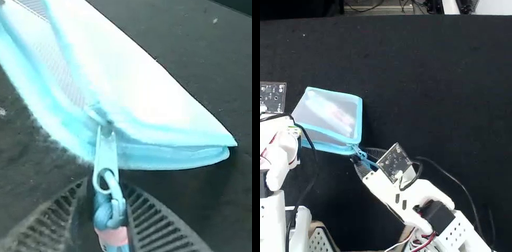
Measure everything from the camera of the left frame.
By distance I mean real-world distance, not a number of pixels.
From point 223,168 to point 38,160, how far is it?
14.7 centimetres

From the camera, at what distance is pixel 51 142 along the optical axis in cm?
24.8

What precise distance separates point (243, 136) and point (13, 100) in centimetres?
20.9

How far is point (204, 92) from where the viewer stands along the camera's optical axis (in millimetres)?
303

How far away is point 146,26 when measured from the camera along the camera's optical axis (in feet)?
1.272

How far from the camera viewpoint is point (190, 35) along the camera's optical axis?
375mm

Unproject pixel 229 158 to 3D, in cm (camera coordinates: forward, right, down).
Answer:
(24.7, 8.5, 2.7)

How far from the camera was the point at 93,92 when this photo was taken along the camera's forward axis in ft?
0.415

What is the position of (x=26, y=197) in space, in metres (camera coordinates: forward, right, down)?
(0.213, -0.071, 0.051)

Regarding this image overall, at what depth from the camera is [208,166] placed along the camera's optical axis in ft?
0.790

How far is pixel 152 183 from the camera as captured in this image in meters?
0.228

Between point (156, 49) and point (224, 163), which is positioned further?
point (156, 49)

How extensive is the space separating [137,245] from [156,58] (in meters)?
0.275

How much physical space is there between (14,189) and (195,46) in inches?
10.17

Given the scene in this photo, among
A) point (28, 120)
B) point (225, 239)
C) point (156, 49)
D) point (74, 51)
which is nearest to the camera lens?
point (74, 51)

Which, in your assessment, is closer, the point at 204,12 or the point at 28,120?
the point at 28,120

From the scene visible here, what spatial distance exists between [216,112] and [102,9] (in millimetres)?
226

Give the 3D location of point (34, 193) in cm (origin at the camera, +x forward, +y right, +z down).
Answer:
(21.5, -6.6, 4.9)

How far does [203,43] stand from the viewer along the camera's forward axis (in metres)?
0.364

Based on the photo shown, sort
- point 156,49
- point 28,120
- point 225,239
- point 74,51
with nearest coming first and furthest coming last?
point 74,51 → point 225,239 → point 28,120 → point 156,49

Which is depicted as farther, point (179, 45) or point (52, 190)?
point (179, 45)

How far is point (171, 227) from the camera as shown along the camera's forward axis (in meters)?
0.097

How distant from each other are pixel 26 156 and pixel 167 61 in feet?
0.611
